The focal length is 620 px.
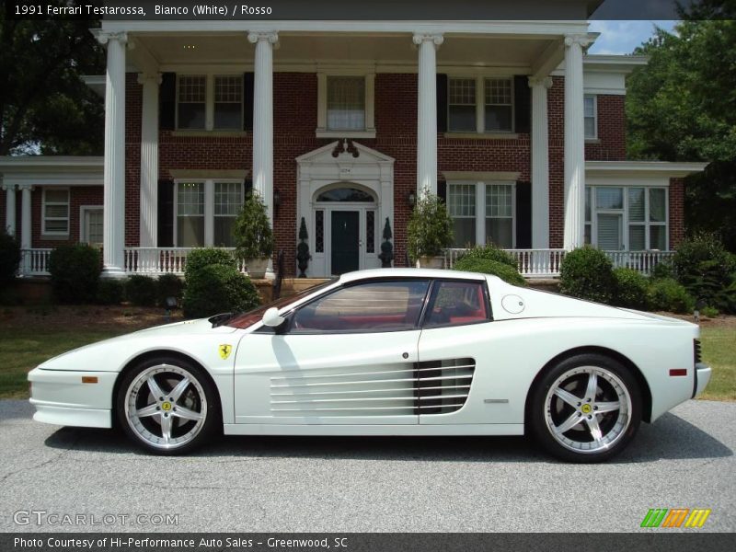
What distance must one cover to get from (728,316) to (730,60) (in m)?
8.46

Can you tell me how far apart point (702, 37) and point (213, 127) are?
16.1 metres

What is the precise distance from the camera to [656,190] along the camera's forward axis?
1875 centimetres

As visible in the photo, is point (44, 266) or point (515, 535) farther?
point (44, 266)

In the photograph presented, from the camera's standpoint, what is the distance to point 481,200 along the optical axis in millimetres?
17859

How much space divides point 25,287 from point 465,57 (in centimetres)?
1329

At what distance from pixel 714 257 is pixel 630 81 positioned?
24718 millimetres

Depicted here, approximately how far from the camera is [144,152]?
57.7 feet

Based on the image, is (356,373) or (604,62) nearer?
(356,373)

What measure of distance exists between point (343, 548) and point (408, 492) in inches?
30.9

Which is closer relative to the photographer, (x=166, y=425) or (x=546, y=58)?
(x=166, y=425)

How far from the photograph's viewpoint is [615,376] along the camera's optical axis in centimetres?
420

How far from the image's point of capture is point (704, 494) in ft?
11.8

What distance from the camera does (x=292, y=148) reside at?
17578 millimetres

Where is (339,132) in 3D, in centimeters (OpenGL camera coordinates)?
(-82, 403, -1745)

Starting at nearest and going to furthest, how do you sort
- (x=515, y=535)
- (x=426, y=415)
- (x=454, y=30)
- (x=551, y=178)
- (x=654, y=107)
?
(x=515, y=535)
(x=426, y=415)
(x=454, y=30)
(x=551, y=178)
(x=654, y=107)

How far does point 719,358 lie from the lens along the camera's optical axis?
28.7ft

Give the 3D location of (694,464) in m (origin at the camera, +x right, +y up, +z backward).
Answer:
(2.21, -1.27, -4.19)

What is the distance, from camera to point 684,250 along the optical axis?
54.4 ft

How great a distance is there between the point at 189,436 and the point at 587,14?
15.2 m

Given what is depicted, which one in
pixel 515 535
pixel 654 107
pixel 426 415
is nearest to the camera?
pixel 515 535

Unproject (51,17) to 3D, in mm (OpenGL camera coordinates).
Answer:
(-12559, 10256, -24609)

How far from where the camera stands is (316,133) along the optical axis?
57.3 feet
